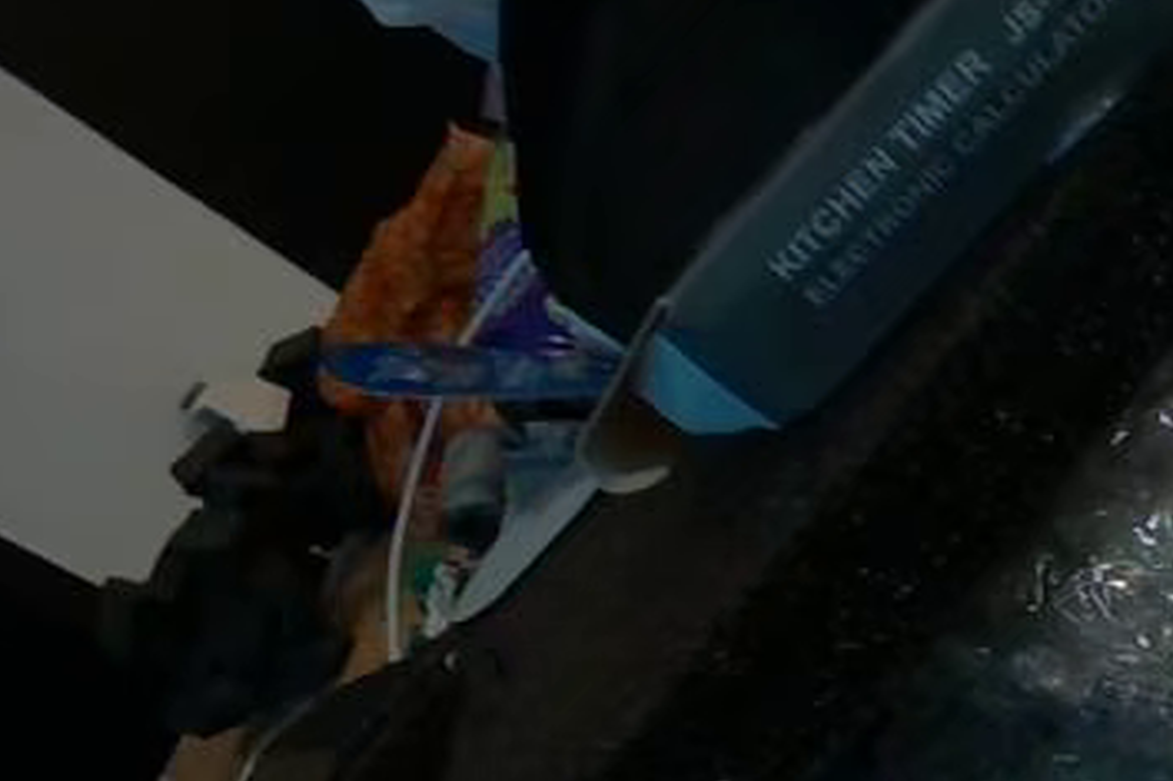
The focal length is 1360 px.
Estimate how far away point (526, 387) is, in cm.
38.1
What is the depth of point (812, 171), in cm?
15.7
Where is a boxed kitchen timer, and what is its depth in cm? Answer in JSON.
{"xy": [978, 114], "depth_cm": 15.3}
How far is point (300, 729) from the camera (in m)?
0.09
